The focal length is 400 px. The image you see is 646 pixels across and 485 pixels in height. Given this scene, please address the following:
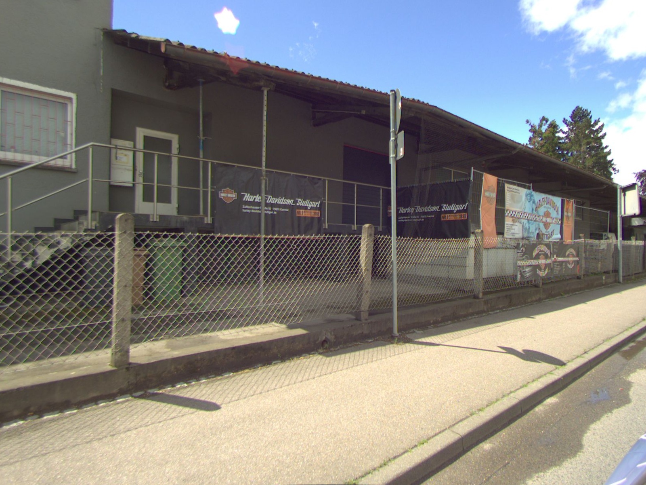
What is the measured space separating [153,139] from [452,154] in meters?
11.3

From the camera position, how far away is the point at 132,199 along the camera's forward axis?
8888 mm

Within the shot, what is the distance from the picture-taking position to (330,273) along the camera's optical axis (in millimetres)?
10440

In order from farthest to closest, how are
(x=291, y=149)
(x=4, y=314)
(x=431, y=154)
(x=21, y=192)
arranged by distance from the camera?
(x=431, y=154) > (x=291, y=149) > (x=21, y=192) > (x=4, y=314)

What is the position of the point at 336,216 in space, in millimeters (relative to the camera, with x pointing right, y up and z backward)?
(414, 772, -12109)

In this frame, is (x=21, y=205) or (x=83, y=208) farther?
(x=83, y=208)

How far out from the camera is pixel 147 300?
691 cm

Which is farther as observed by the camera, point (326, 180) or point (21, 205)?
point (326, 180)

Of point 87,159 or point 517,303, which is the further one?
point 517,303

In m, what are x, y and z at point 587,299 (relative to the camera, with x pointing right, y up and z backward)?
(6.21, -1.28, -9.28)

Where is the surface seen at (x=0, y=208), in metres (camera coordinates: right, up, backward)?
(-5.53, 0.56, -7.00)

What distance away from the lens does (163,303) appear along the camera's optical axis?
683cm

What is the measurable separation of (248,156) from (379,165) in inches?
207

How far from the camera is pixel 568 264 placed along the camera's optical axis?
10336 millimetres

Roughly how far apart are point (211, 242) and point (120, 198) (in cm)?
212

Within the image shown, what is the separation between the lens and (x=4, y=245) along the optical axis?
7.09 m

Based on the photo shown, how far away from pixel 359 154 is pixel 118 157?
7.22 metres

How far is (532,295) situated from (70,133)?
400 inches

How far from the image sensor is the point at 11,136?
735 centimetres

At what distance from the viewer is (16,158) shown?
7264mm

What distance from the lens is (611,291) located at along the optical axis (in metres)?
10.9

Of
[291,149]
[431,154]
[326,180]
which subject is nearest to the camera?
[291,149]

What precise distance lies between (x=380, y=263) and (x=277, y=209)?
382 centimetres
